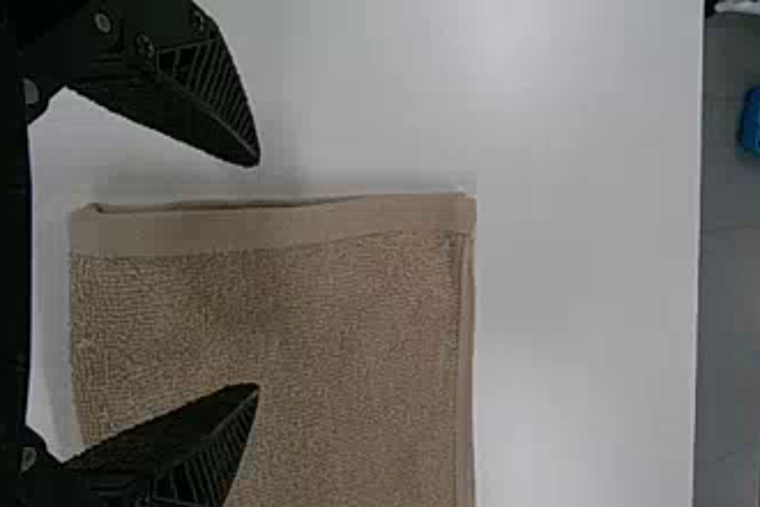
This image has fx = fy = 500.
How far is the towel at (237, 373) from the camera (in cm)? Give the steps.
Actual size ≈ 16.6 cm
Edge pixels: (74, 373), (470, 373)
Size in the image = 470 - 74 = 396 px
Distance from the camera = focal length * actual size / size in the image = 500 * 16.6 / 396 = 21.0 cm
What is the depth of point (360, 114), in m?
0.22
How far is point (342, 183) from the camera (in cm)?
22.2
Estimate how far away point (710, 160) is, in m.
1.57
